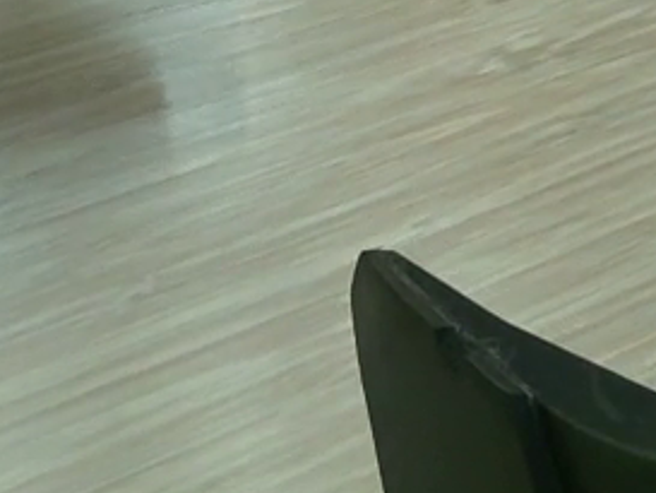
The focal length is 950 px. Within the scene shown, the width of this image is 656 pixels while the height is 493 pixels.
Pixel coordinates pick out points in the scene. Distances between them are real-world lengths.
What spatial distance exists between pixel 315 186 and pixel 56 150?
58 millimetres

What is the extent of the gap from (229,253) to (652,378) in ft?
0.547

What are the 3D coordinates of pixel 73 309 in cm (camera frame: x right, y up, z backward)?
(-4.8, -1.2, -17.7)

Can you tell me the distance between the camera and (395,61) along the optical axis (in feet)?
0.625

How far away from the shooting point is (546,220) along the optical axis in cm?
24.2

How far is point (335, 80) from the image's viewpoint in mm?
184

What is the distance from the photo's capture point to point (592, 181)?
0.800ft

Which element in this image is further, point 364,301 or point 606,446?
point 364,301

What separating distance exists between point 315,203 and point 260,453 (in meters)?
0.065

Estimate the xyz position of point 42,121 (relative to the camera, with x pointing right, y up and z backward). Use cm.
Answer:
(-4.8, 2.1, -15.4)

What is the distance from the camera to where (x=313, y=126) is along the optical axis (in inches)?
7.38

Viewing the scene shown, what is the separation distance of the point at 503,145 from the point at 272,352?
0.069 meters

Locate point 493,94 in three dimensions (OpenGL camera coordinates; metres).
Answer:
(0.035, 0.033, -0.211)

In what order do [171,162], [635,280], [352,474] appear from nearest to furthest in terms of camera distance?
[171,162] < [352,474] < [635,280]

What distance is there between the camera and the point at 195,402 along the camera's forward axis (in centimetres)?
20.7

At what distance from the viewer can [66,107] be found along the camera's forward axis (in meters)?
0.155

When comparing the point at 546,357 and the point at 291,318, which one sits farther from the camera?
the point at 291,318

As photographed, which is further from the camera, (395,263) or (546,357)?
(395,263)

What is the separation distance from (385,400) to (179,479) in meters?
0.095

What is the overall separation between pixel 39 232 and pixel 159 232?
24mm

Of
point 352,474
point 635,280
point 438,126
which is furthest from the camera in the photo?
point 635,280

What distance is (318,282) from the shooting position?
209mm

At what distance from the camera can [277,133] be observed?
183mm
